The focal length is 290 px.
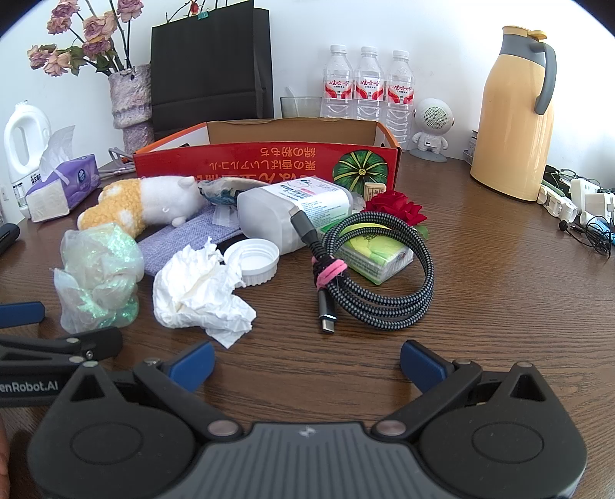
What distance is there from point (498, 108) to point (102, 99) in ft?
3.128

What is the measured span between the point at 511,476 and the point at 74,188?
0.555m

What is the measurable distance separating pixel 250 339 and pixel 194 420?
0.109 meters

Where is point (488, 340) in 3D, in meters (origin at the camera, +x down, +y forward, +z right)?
(0.042, 0.160, 0.119)

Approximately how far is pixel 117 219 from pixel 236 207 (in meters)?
0.114

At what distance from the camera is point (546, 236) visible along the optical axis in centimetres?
28.0

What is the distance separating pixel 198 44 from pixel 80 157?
31.4 cm

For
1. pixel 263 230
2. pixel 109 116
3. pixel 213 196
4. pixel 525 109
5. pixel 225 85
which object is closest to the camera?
pixel 263 230

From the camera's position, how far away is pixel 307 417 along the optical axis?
0.127 meters

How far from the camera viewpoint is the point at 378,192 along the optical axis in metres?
0.281

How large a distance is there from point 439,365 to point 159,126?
0.662 meters

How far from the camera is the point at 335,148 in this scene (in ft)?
0.883

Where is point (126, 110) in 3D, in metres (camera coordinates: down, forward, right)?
(-0.379, 0.471, -0.415)

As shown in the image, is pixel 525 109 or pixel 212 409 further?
pixel 525 109

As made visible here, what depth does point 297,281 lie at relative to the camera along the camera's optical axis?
20.7cm

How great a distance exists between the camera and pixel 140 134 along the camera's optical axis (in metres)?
0.531

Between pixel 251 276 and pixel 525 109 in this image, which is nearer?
pixel 251 276

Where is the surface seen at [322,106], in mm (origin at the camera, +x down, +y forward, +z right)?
(-345, 507, 28)

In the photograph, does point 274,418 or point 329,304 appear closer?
point 274,418

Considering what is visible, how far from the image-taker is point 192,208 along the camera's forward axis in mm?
265

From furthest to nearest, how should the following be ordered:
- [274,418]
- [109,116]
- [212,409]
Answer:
[109,116], [274,418], [212,409]

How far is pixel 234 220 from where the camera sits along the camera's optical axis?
247 mm

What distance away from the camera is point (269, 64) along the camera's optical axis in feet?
1.573
